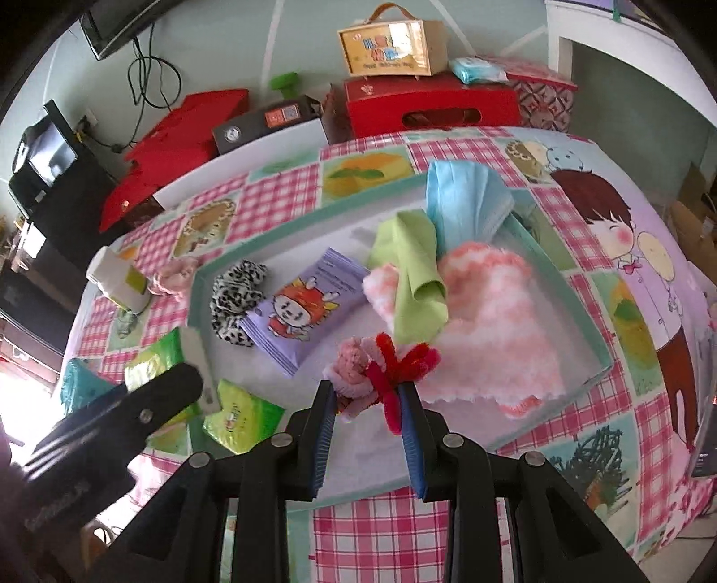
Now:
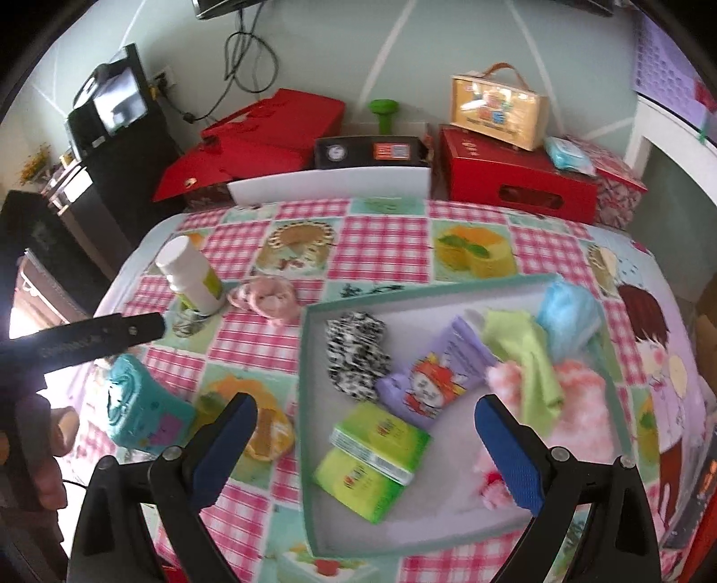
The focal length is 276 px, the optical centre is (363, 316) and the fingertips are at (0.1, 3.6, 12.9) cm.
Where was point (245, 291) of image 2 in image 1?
[156, 277]
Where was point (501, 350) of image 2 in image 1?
[381, 256]
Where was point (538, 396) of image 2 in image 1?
[409, 290]
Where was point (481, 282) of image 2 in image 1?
[354, 197]
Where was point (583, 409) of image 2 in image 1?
[489, 300]
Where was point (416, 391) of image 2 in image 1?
[279, 313]
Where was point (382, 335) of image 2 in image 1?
[256, 275]
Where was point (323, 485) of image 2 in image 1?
[211, 434]
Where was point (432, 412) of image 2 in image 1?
[299, 332]
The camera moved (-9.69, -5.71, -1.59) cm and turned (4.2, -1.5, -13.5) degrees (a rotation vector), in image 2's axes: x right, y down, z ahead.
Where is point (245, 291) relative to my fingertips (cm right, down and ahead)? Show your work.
Same point in image 1: (156, 277)
Lens distortion: too large to triangulate
Estimated depth: about 29.2 cm
Right of the camera: about -13.4 cm
Down from the camera: about -2.8 cm
From the fingertips = (right, down, depth) - fingertips = (-13.4, -2.8, 29.2) - (0.1, 3.6, 12.9) = (-13.5, -6.4, 16.3) cm
Would closing now pinch that exact spot? no
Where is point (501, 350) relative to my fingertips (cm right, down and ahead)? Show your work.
Same point in image 1: (381, 256)
Lens distortion: too large to triangulate
Estimated depth: about 23.2 cm
Right of the camera: about 12.8 cm
Down from the camera: about 3.2 cm
From the fingertips = (right, down, depth) - fingertips = (12.8, 3.2, 23.2) - (0.1, 3.6, 12.9) = (12.7, -0.4, 10.3) cm
Would closing now pinch that exact spot? no
